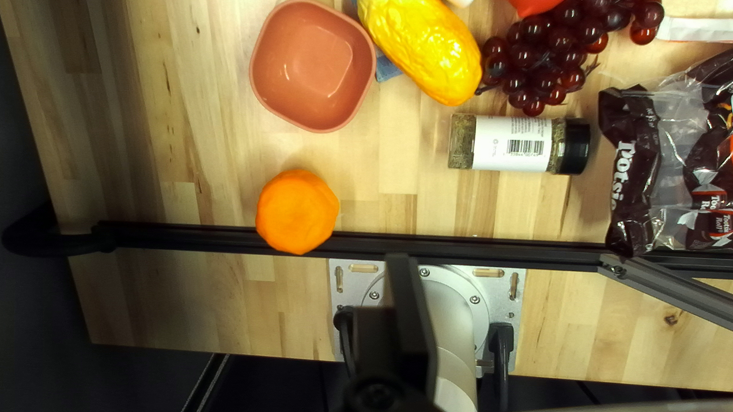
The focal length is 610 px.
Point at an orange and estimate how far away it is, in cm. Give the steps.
Pixel: (298, 201)
Endpoints: (285, 251), (308, 171)
Span in pixels = sqrt((308 - 285)**2 + (251 - 171)**2) = 83 px
True span ~ 7.1 cm
Depth = focal length * true span / span in pixels = 610 * 7.1 / 83 = 52.2 cm
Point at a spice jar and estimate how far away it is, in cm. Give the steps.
Pixel: (498, 143)
Endpoints: (449, 141), (589, 147)
Span in pixels = sqrt((589 - 449)**2 + (147 - 141)**2) = 140 px
True span ~ 10.7 cm
Depth = focal length * true span / span in pixels = 610 * 10.7 / 140 = 46.6 cm
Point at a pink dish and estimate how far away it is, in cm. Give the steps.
Pixel: (313, 61)
Endpoints: (284, 119), (338, 11)
Span in pixels = sqrt((338 - 284)**2 + (119 - 11)**2) = 121 px
True span ~ 9.4 cm
Depth = focal length * true span / span in pixels = 610 * 9.4 / 121 = 47.4 cm
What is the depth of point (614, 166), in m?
0.47
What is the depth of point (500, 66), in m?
0.46
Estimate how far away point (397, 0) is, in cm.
43.4
